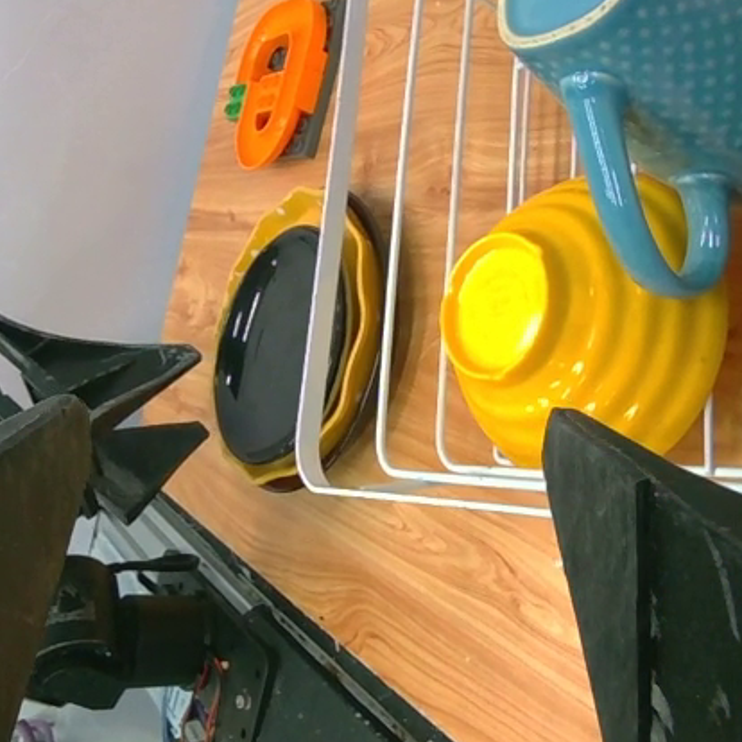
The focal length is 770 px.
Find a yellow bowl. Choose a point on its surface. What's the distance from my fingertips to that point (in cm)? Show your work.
Where the fingertips would meet: pixel (312, 417), depth ≈ 14.9 cm
Yellow bowl: pixel (565, 341), depth ≈ 26.3 cm
Forward = object depth - fingertip depth = 26.3 - 14.9 = 11.4 cm
Right of the fingertips ≈ 8.2 cm
Down from the fingertips ≈ -1.2 cm
Distance = sqrt(forward^2 + right^2 + down^2) = sqrt(11.4^2 + 8.2^2 + (-1.2)^2) = 14.1 cm
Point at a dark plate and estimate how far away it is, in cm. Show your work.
Location: (258, 355)
Opposite edges: (247, 465), (273, 240)
Span in the image = sqrt((273 - 247)^2 + (465 - 240)^2) = 226 px
True span ≈ 14.9 cm
Distance = focal length * true span / span in the image = 770 * 14.9 / 226 = 50.8 cm
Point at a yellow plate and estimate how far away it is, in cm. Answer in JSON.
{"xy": [301, 210], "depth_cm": 51.8}
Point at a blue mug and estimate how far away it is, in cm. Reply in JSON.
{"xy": [696, 31], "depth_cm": 19.8}
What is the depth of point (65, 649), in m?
0.47
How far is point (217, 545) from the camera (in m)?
0.60
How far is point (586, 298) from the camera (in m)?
0.26
